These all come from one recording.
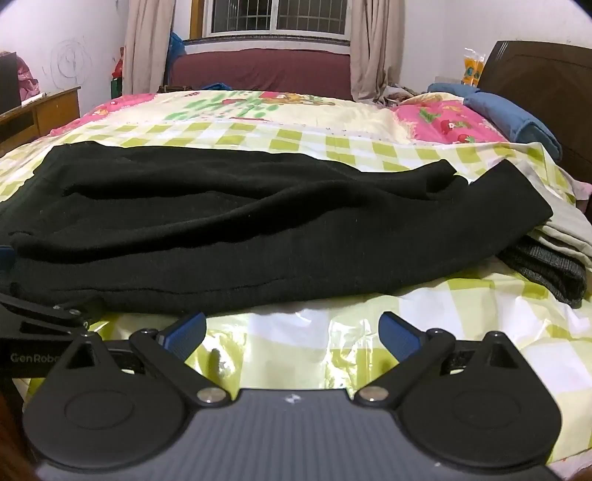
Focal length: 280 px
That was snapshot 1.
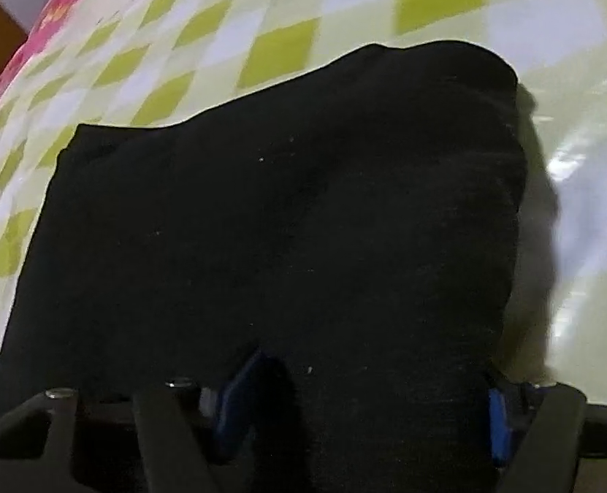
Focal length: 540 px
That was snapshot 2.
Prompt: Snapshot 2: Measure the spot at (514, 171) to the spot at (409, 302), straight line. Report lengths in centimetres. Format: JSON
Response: {"estimate_cm": 5.7}

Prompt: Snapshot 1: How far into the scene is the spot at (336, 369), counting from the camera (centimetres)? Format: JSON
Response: {"estimate_cm": 17.1}

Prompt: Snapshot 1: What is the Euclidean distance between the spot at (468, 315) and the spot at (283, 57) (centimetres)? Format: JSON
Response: {"estimate_cm": 226.1}

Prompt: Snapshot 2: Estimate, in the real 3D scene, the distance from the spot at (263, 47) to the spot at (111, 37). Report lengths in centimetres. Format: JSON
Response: {"estimate_cm": 33.6}

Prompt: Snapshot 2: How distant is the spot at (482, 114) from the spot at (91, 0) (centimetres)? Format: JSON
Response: {"estimate_cm": 92.4}

